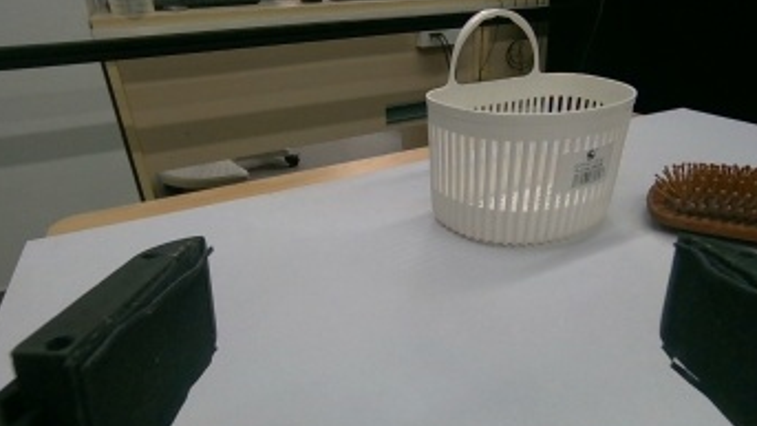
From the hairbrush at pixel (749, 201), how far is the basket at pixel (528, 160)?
About 7.1 inches.

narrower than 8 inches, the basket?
Yep.

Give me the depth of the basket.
About 12.5 inches.

